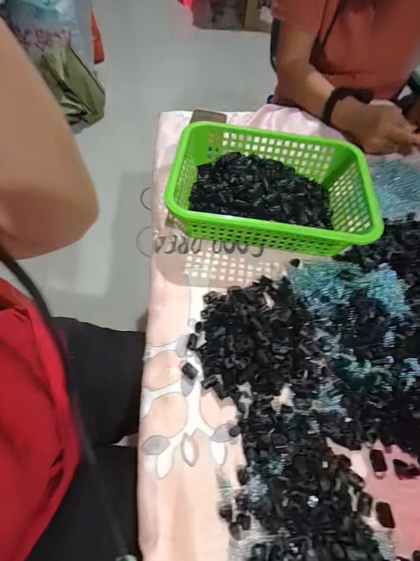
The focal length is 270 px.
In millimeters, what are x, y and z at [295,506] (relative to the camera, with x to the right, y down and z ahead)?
(83, 218, 265)

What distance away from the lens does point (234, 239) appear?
42.0 cm

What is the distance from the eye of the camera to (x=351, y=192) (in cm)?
45.1

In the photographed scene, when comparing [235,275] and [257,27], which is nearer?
[235,275]

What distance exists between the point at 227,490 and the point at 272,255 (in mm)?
308

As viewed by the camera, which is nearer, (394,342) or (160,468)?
(160,468)

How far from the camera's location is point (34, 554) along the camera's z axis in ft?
1.025

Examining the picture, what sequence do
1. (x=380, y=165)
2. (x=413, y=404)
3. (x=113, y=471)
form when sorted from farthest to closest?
(x=380, y=165) → (x=113, y=471) → (x=413, y=404)

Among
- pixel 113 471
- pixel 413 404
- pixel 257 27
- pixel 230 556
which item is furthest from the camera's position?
pixel 257 27

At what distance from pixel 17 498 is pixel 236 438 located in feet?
0.731

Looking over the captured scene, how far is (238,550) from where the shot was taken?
0.826ft

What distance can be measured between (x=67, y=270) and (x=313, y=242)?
2.464ft

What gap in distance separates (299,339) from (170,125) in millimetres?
464

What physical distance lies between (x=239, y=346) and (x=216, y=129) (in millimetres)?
359

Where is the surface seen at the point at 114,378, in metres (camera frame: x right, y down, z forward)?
(-0.139, 0.142, 0.400)

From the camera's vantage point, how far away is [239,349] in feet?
1.079

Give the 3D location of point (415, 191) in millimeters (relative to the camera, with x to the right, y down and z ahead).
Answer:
(394, -171, 524)

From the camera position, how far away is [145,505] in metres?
0.256

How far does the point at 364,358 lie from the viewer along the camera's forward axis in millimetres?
335

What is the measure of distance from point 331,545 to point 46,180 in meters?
0.369

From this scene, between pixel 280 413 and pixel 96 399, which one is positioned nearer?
pixel 280 413

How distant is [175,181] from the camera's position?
388 mm

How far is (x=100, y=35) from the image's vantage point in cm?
109.0
